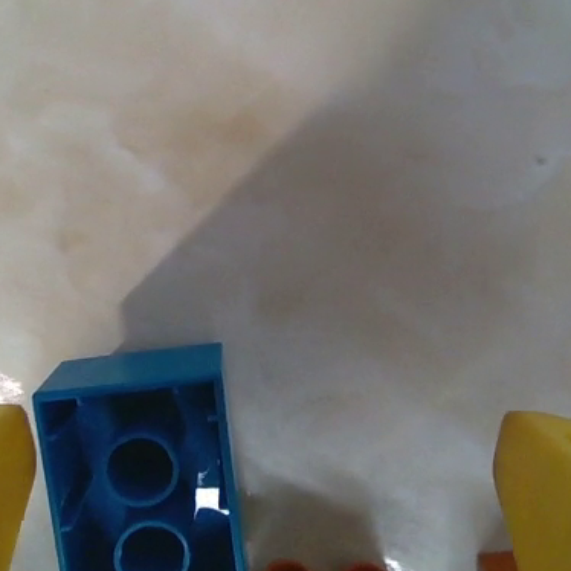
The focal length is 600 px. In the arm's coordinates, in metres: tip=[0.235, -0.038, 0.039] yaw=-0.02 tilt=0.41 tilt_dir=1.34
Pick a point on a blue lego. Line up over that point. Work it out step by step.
Blue lego: at (139, 475)
Where the gripper would land: (249, 378)
Offset right in the image ≈ -0.021 m
Offset up in the image ≈ -0.012 m
Image right, in the arm's axes = (cos(yaw), sin(yaw)) = (cos(-0.02), sin(-0.02)) = (1.000, -0.020)
Image up, in the arm's axes = (-sin(yaw), cos(yaw)) = (0.020, 1.000)
Move = offset right × image right + offset up × image up = -0.021 × (1.000, -0.020) + (-0.012) × (0.020, 1.000) = (-0.021, -0.012) m
New position = tip + move = (0.235, -0.038) + (-0.021, -0.012) = (0.214, -0.050) m
Distance to move = √((-0.021)² + (-0.012)²) = 0.024 m
Lined up before the move (within 0.02 m)? 0.024 ≥ 0.02, so no
